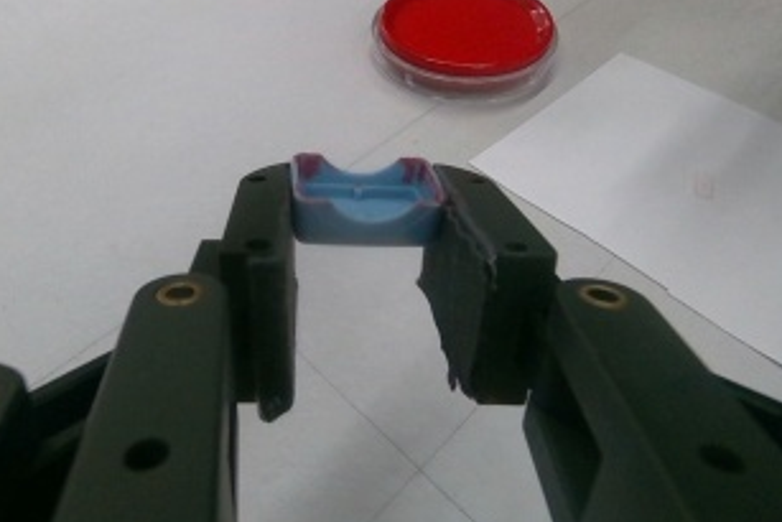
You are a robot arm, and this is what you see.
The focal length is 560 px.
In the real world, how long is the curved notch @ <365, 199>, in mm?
about 22 mm
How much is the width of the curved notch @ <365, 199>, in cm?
about 1.1 cm
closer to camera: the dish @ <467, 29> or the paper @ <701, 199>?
the paper
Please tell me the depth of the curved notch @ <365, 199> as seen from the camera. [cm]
about 8.5 cm
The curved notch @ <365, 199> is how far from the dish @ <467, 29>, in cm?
about 19.2 cm
